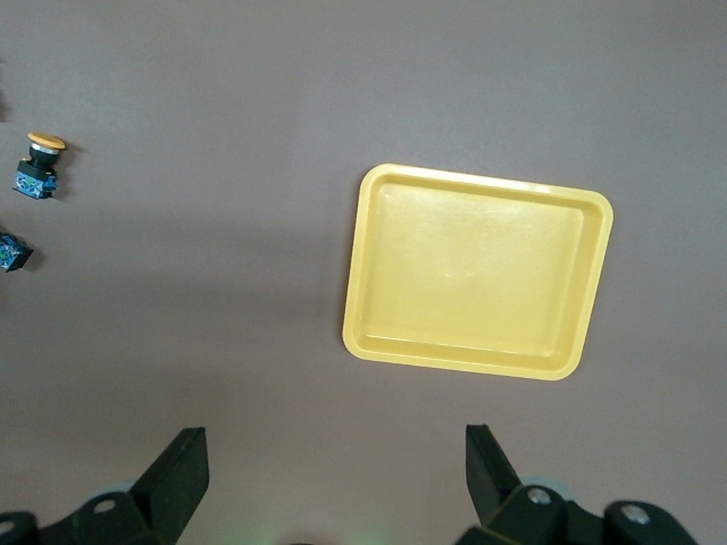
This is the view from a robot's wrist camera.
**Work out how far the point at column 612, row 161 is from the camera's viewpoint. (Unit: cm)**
58.1 centimeters

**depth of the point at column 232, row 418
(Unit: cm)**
64.8 centimeters

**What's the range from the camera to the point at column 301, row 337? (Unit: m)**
0.625 meters

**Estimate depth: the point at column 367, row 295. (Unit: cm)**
61.3 centimeters

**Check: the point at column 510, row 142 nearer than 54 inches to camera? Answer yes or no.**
yes

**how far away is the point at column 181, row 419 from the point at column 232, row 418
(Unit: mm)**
76 millimeters

